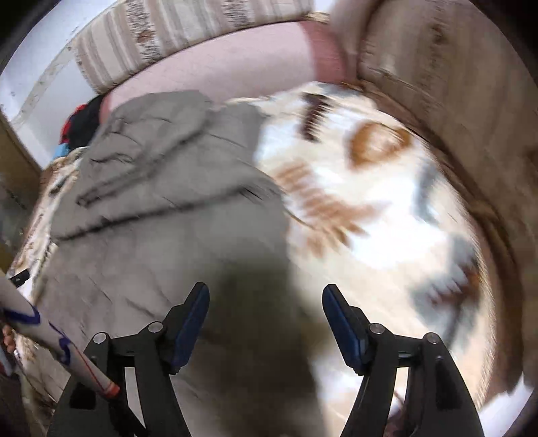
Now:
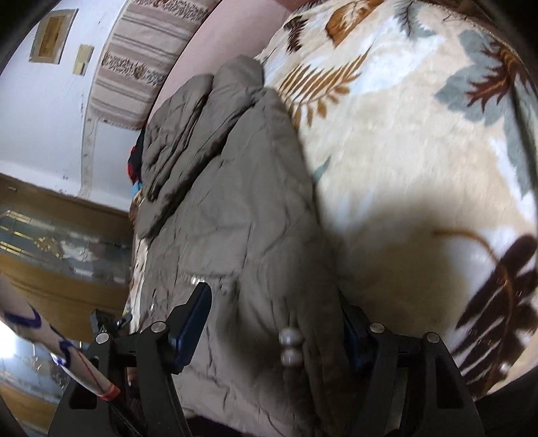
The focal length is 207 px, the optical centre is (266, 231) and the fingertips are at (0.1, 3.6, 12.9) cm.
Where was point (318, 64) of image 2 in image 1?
[330, 183]
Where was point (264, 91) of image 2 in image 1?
[275, 189]
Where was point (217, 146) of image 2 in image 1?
[187, 204]
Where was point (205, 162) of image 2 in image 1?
[164, 211]
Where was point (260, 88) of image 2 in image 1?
[266, 175]
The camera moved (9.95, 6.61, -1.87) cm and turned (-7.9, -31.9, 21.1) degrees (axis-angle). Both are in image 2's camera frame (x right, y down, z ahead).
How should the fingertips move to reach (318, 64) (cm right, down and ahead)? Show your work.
Match in image 1: (330, 183)
Lens distortion: too large to triangulate
Depth ≈ 18.9 cm
Right of the camera ≈ 6.5 cm
Down from the camera ≈ -20.9 cm
Offset = (right, down, depth) - fingertips = (6.5, -20.9, 18.9) - (0.1, 3.6, 12.9) = (6.4, -24.5, 6.0) cm
If I closed now, would that point be between the fingertips? no
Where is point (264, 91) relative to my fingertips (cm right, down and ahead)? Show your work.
Match in image 1: (275, 189)
Lens distortion: noticeable, but triangulation still works here
Corrected for the turn = (275, 189) rotated by (7.9, 31.9, -21.1) degrees = (380, 122)
Disparity in x = 380 - 264 = 116 px
Pixels from centre = 380 - 266 = 114 px
Depth = (focal length × move right - pixels from centre × move ahead) / disparity = (207 × 9.95 - 114 × (-1.87)) / 116 = (2059.65 - (-213.18)) / 116 = 2272.83 / 116 = 19.6 cm
Right of the camera ≈ -0.2 cm
Down from the camera ≈ -16.0 cm
Offset = (right, down, depth) - fingertips = (-0.2, -16.0, 19.6) - (0.1, 3.6, 12.9) = (-0.3, -19.6, 6.7) cm
If I closed now, would that point be between the fingertips? no
